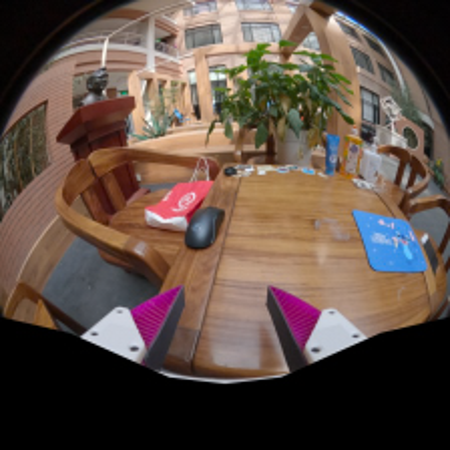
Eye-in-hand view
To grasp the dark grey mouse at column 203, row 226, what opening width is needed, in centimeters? 6.0 centimeters
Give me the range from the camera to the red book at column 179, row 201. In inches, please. 29.3 inches
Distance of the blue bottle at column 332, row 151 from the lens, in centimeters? 51.6 centimeters
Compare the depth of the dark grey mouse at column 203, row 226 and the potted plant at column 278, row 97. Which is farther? the potted plant
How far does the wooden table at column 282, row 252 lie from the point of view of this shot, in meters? 0.308 meters
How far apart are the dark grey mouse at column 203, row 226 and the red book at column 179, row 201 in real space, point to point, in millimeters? 446 millimeters
